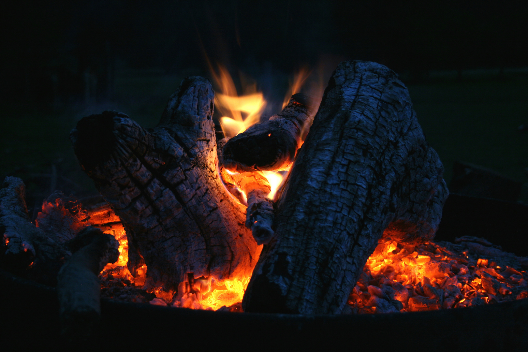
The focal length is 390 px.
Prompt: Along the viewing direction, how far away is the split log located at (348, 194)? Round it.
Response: Approximately 54 cm.

